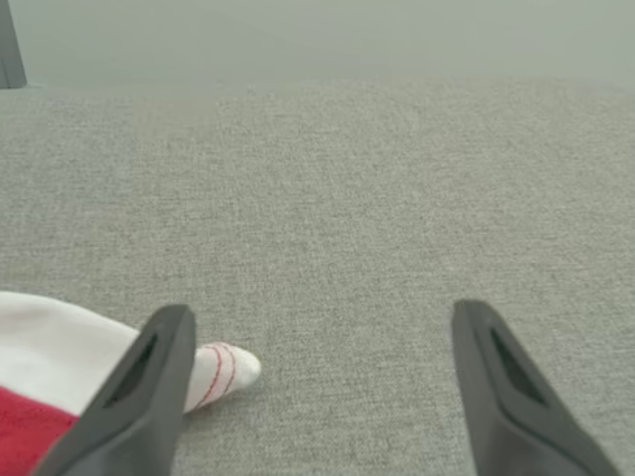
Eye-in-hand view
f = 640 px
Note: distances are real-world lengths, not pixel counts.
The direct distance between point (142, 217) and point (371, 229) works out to 4 in.
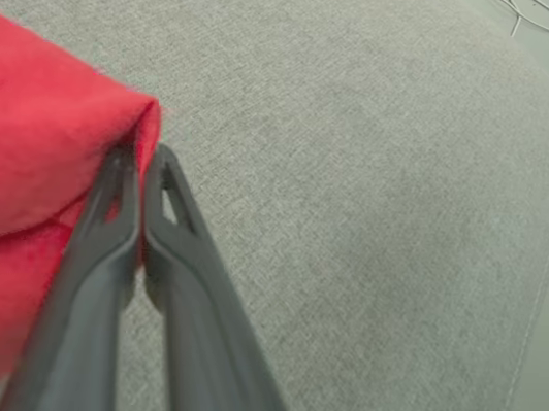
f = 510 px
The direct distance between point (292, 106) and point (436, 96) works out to 5 in.
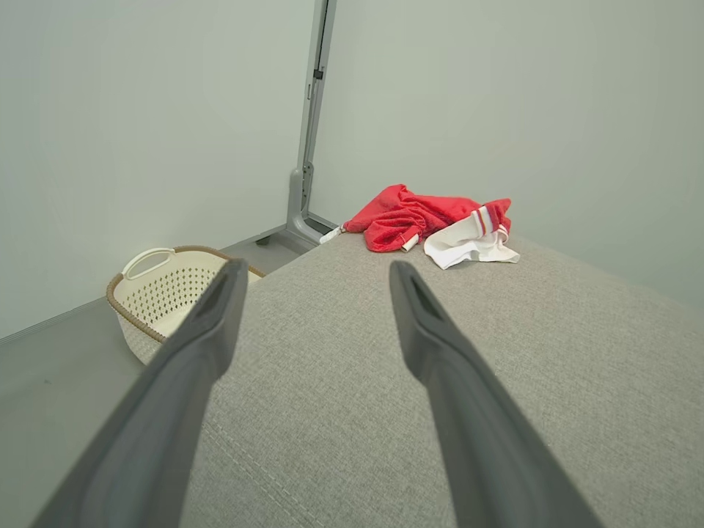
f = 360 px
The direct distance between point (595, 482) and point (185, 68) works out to 29 in.
